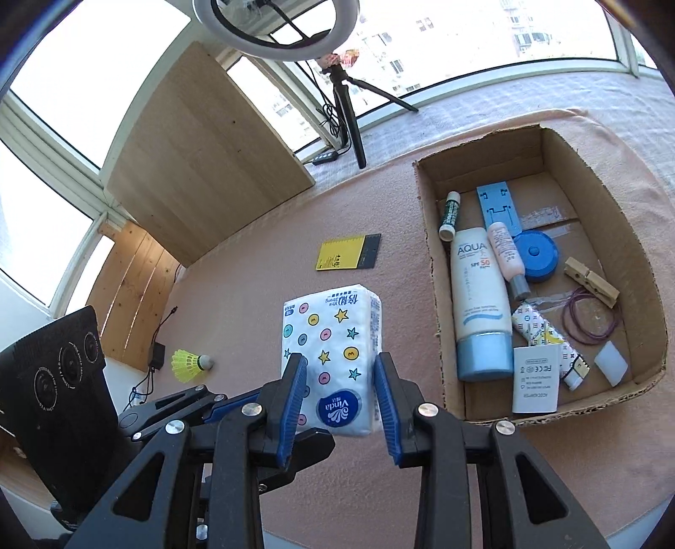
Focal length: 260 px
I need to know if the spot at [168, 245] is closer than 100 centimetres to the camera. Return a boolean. true
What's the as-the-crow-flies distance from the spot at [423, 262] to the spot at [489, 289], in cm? Somewhere around 10 centimetres.
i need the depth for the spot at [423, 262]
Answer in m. It's 0.27 metres away.
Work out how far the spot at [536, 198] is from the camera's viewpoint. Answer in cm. 21 centimetres, roughly.
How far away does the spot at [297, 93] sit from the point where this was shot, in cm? That's 40 centimetres.
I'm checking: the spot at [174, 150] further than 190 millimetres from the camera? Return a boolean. true
